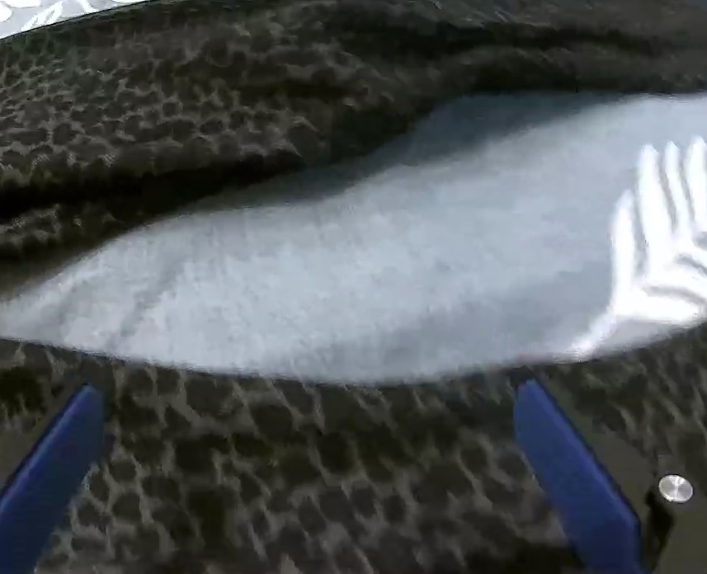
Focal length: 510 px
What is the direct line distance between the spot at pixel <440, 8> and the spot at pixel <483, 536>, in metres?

0.225 metres

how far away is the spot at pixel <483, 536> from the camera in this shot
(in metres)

0.125 metres

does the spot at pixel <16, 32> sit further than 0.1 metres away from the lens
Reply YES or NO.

YES

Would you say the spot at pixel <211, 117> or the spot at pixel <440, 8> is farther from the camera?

the spot at pixel <440, 8>

